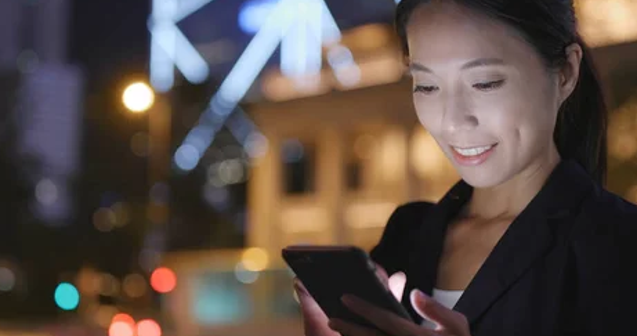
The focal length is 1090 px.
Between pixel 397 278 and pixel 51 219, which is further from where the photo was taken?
pixel 51 219

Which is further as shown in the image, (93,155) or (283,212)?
(93,155)

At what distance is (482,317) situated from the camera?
7.31 feet

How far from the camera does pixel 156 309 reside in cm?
5025

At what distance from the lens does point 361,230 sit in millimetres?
40004

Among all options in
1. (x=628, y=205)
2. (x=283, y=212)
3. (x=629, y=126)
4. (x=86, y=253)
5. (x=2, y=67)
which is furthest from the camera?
(x=2, y=67)

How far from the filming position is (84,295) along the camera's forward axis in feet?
140

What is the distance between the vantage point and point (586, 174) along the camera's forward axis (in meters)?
2.39

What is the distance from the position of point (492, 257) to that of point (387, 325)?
42cm

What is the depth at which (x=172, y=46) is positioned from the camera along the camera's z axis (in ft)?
195

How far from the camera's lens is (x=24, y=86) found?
2619 inches

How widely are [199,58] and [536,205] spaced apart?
5854 cm

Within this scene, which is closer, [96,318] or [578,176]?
[578,176]

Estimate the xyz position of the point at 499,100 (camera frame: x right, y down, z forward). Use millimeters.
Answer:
(381, -143, 2293)

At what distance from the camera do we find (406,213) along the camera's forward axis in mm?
2795

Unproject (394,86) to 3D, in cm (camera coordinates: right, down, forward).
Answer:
(265, -284, 3788)

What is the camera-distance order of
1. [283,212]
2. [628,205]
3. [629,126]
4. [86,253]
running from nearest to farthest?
[628,205], [629,126], [283,212], [86,253]

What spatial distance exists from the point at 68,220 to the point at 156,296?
20.4ft

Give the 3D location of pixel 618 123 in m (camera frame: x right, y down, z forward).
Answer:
(7.10, -1.05, 25.78)

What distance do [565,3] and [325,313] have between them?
0.89 metres

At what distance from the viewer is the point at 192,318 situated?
31.6 metres

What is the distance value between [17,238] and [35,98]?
17327mm

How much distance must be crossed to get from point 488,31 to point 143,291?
28.9 meters
